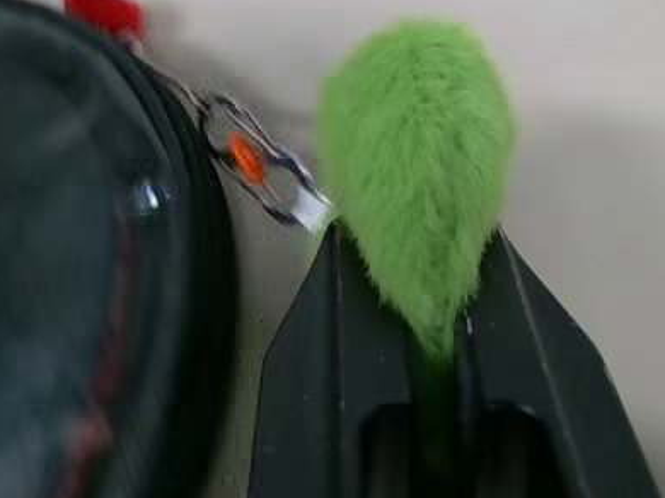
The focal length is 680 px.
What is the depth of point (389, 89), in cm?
7.7
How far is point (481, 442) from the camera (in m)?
0.061
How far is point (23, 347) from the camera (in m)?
0.119
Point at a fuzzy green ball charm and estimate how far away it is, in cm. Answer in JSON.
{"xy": [413, 159], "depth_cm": 7.1}
